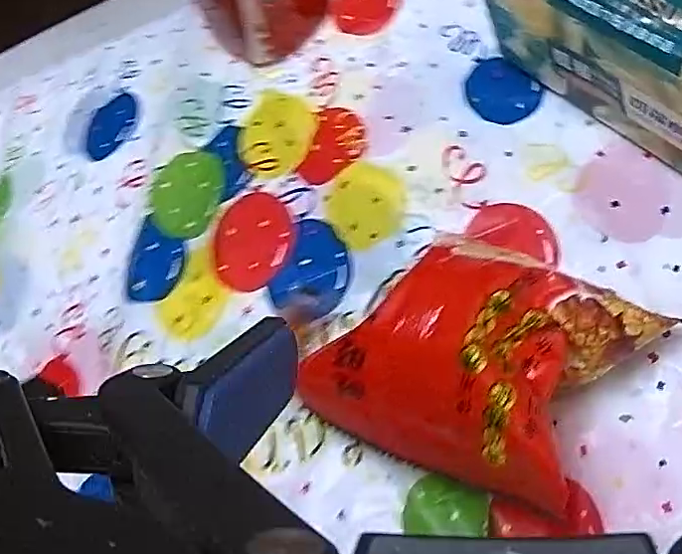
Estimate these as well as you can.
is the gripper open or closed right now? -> it looks open, with nothing held against the finger pad in view.
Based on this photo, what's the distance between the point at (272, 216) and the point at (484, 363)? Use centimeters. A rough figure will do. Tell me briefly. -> 16 centimetres
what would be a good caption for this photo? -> a shiny red packet with gold markings lies on a balloon-print tablecloth beside a black gripper.
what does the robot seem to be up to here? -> it seems to be reaching to pick up the red packet from the table, though the photo alone doesn't confirm it.
